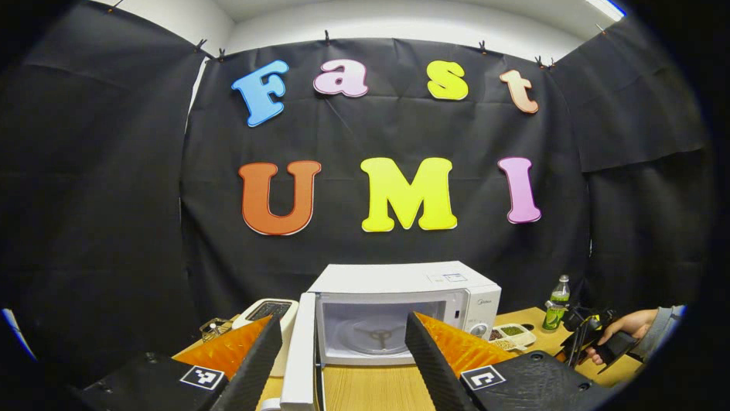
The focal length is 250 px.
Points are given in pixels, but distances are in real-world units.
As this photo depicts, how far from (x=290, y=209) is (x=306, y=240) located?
0.428 feet

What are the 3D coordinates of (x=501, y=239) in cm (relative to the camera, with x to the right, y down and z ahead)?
(48.3, 13.2, 77.1)

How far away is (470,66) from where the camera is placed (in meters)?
0.88

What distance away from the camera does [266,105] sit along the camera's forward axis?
0.85 metres

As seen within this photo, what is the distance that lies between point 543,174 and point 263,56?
52.49 inches

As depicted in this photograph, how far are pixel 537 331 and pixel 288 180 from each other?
0.98 metres

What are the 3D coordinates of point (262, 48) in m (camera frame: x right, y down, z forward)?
(-0.465, -0.849, 0.868)

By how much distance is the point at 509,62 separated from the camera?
873mm

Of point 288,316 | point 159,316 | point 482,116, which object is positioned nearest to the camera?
point 288,316

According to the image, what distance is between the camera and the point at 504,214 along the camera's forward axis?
2.572ft

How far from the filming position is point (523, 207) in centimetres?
78.1

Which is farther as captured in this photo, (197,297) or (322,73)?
(322,73)

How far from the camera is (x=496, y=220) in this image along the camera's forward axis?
0.78 m

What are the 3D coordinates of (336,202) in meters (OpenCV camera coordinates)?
(-0.093, -0.012, 0.816)

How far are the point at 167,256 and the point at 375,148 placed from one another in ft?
2.83

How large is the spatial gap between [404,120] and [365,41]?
1.705ft

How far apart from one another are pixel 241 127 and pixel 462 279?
0.93 meters

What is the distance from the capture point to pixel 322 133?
0.85 meters

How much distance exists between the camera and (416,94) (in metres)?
0.87

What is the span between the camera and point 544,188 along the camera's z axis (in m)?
0.80

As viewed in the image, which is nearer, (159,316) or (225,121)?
(159,316)

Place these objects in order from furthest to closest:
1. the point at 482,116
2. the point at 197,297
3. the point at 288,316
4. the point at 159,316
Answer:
the point at 482,116
the point at 197,297
the point at 159,316
the point at 288,316
